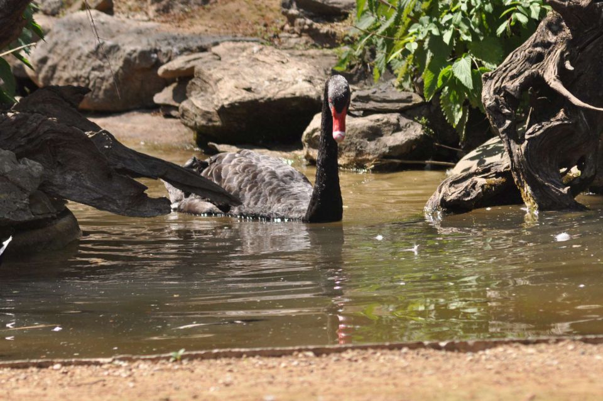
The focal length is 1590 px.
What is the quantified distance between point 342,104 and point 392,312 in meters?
6.18

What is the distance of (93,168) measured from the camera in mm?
11937

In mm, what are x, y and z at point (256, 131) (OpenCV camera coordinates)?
(-689, -1055, 24312)

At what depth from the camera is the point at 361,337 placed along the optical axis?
277 inches

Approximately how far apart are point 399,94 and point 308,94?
1960mm

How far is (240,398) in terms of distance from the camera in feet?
17.7

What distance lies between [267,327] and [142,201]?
4.75m

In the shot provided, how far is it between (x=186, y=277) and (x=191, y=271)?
0.38m

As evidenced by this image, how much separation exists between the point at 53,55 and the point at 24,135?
1774 cm

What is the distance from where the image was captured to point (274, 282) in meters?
9.34

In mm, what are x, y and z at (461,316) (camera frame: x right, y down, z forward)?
(767, 554, 7582)

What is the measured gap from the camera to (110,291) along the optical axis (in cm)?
924

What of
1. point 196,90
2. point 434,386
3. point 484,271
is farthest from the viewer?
point 196,90

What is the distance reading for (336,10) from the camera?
28562 mm

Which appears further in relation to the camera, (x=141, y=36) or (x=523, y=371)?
(x=141, y=36)

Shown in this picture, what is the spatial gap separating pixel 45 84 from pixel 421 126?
34.1 ft

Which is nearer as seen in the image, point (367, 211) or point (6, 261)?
point (6, 261)

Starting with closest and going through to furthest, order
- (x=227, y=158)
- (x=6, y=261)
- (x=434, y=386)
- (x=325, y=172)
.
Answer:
(x=434, y=386) → (x=6, y=261) → (x=325, y=172) → (x=227, y=158)

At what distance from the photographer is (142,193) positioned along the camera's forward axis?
12133 millimetres

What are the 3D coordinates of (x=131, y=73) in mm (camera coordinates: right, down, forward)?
(-3024, -2253, 28219)

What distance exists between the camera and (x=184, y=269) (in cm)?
1042

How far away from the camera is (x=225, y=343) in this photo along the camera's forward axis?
7.08 m
